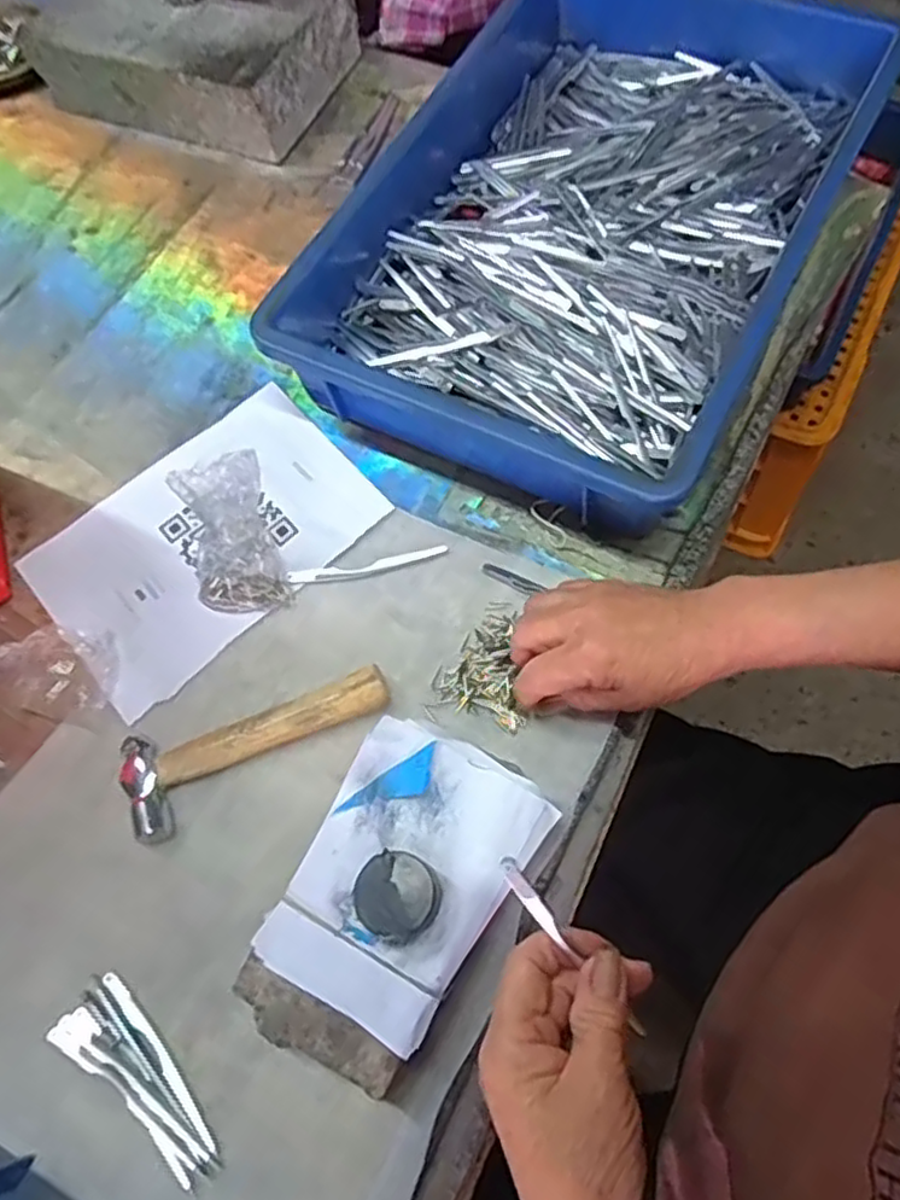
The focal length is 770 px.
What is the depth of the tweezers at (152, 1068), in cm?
39.3
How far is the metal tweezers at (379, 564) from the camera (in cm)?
49.5
